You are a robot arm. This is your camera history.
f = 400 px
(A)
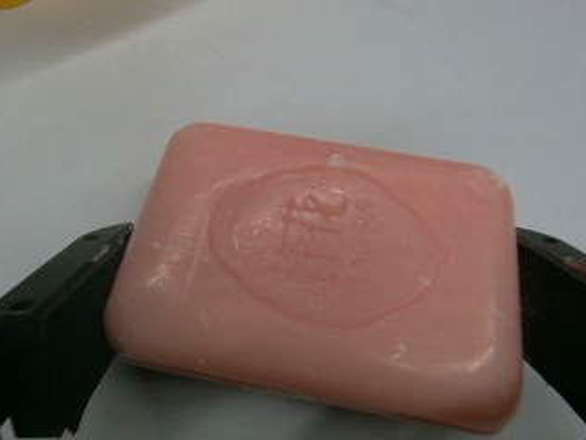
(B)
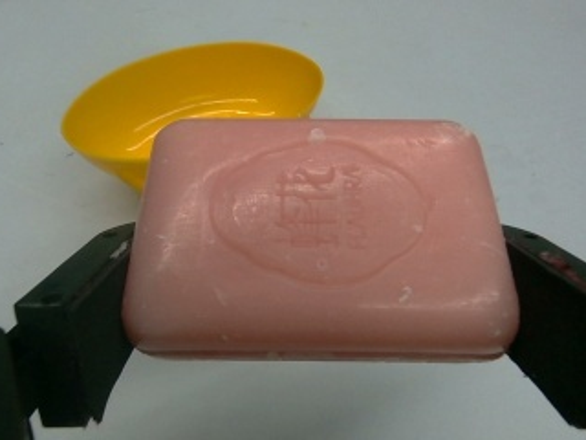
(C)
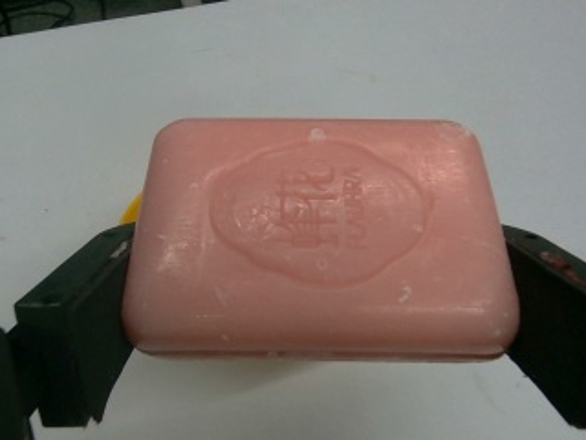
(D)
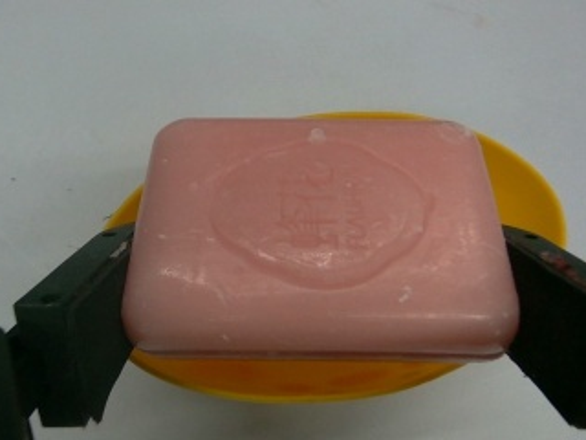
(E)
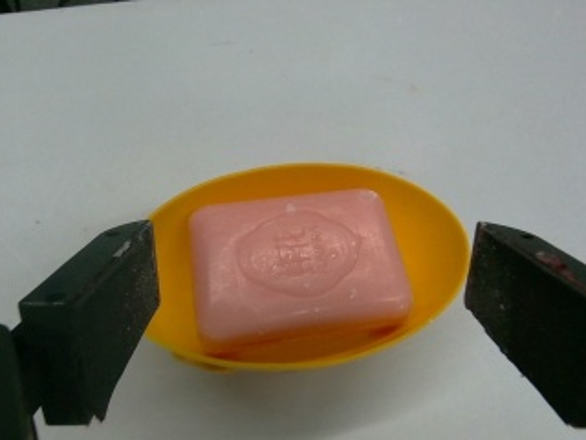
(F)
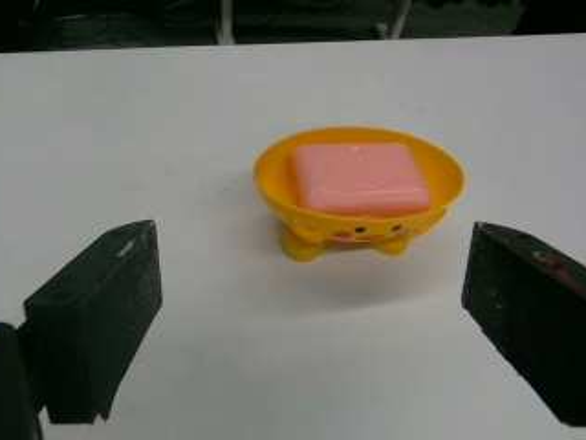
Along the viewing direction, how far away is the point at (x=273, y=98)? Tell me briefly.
14.1 in or so.

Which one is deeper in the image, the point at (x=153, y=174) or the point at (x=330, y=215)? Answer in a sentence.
The point at (x=153, y=174) is further.

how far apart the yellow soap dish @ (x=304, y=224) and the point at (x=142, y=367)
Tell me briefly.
Roughly 4.5 in in a straight line.

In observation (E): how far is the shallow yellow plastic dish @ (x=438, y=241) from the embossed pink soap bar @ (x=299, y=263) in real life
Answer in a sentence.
They're about 2.3 in apart.

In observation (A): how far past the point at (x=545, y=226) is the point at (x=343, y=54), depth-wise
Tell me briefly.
By about 0.9 in.

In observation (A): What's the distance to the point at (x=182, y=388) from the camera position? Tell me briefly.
Roughly 3.5 in.

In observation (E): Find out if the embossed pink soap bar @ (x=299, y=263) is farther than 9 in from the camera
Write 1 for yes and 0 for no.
0

